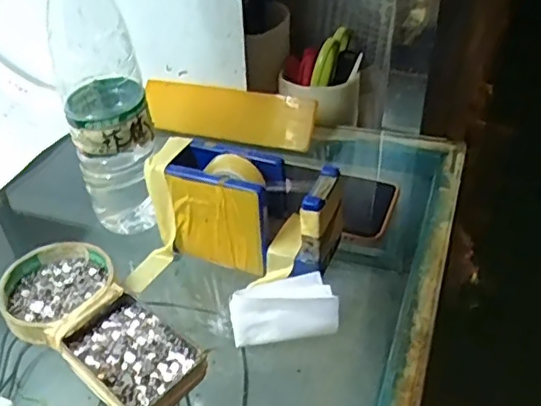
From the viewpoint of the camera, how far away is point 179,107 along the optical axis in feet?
2.004

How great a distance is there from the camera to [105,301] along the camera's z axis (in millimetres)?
393

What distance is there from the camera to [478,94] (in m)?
1.286

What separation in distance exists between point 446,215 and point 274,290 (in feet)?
0.582

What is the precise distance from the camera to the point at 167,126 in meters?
0.621

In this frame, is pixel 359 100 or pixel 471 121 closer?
pixel 359 100

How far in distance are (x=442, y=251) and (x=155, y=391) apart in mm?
240

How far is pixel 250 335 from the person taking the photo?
1.251 ft

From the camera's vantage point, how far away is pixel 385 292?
2.078ft

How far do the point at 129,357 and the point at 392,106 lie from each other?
0.365 meters

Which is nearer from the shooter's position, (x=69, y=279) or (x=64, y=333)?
(x=64, y=333)

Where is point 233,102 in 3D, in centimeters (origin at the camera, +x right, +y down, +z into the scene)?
(-3.8, -10.1, 58.6)

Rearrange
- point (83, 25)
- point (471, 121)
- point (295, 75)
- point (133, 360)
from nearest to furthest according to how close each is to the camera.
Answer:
point (133, 360) < point (83, 25) < point (295, 75) < point (471, 121)

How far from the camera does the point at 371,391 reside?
0.554 m

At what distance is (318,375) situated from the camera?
559mm

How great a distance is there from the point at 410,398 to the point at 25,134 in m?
0.488

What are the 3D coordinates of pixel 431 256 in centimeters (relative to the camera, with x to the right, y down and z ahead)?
(12.0, 4.1, 44.8)

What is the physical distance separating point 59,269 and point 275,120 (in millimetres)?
254

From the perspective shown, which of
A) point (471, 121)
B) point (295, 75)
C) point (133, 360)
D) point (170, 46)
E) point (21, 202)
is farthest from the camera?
point (471, 121)

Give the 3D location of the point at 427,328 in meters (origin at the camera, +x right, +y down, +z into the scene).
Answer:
(0.103, 0.084, 0.395)

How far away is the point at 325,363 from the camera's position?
1.874ft

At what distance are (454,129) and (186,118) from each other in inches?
37.89

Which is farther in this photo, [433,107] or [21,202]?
[433,107]
